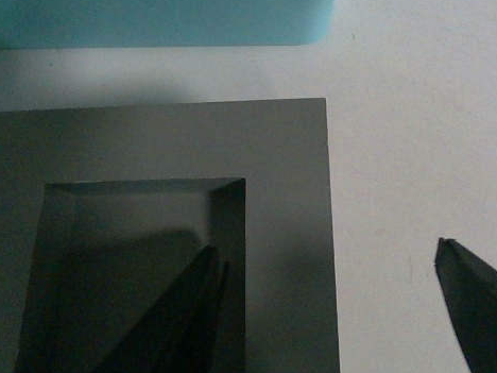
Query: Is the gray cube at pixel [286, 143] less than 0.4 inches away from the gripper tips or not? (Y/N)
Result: N
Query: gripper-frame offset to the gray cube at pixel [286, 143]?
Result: left by 0.2 inches, then up by 0.9 inches, then forward by 0.5 inches
